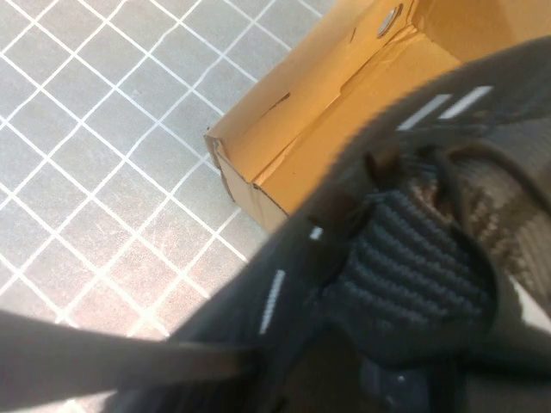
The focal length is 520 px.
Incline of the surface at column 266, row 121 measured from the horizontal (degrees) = 90 deg
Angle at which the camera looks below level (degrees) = 76 deg
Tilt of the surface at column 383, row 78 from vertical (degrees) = 87 deg
